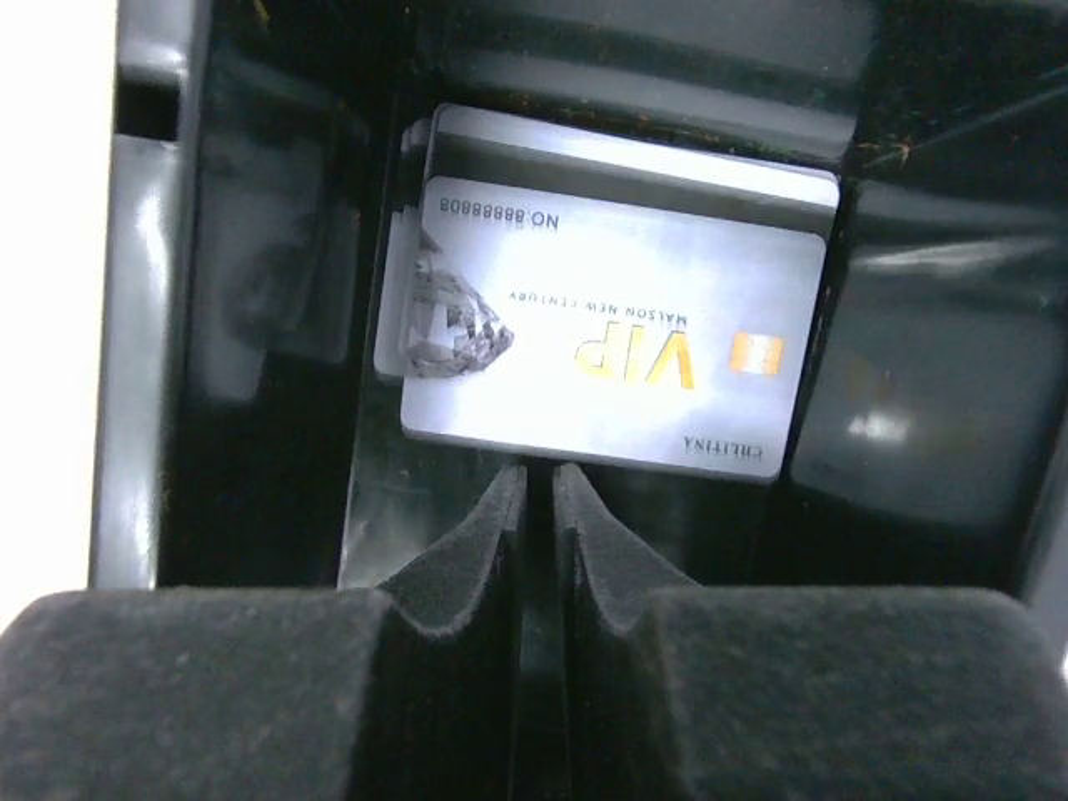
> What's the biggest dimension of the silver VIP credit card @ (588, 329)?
3.5 in
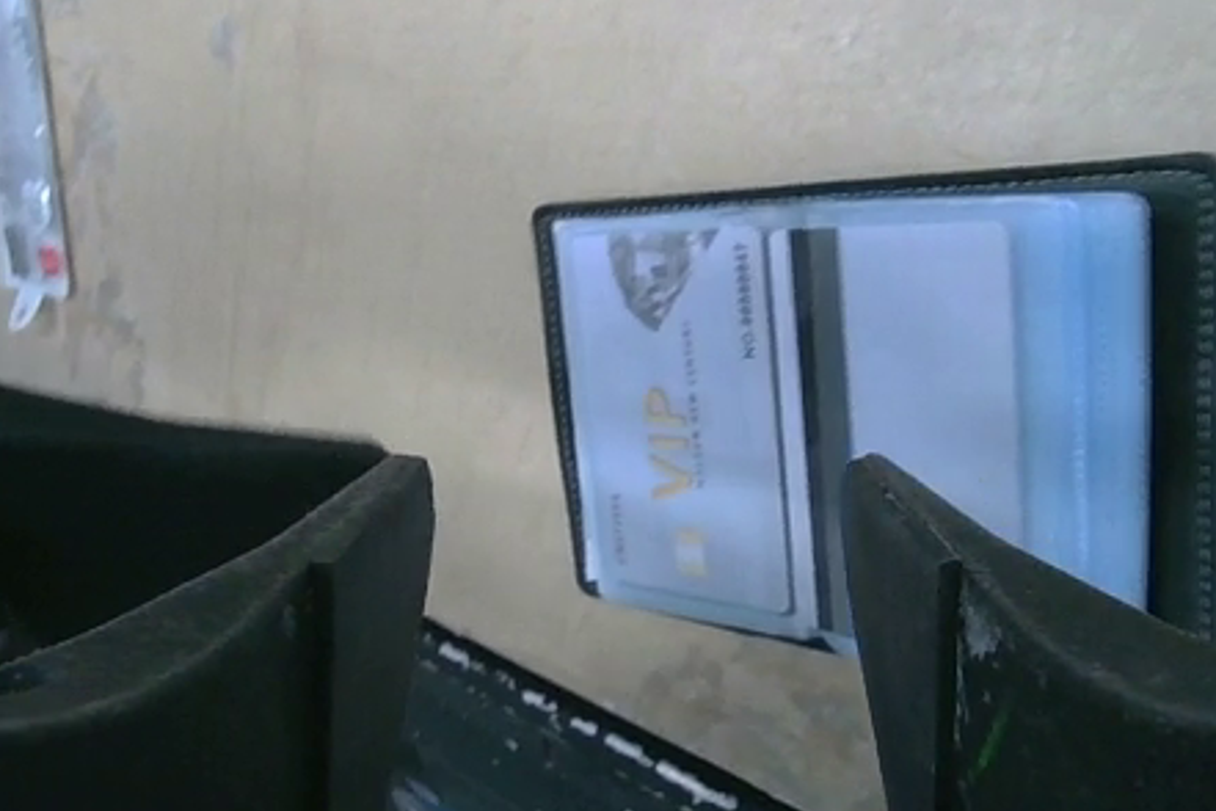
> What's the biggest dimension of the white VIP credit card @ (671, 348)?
3.5 in
